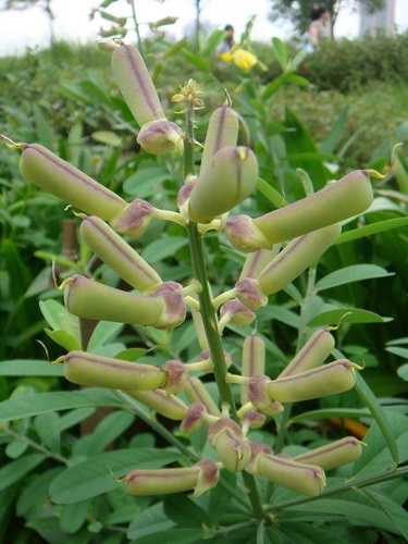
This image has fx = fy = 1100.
The photo places the green leaf @ x=106, y=472 at a depth of 0.445 m.
The seed pod @ x=319, y=209 lies at roughly 0.339 m from the camera.
The camera is separated from the flower cluster @ x=235, y=307 by 0.387 m.
The camera is separated from the point at x=275, y=222 by 0.345 m.
Relative to the camera, the point at x=229, y=413 sits at a depth of 0.400 m.
The depth of the point at x=331, y=375 minus the depth of the point at x=219, y=172 comes out to 0.063 m.
As the crow flies, the green leaf @ x=106, y=472 to the flower cluster @ x=235, y=307 is 0.103 m.
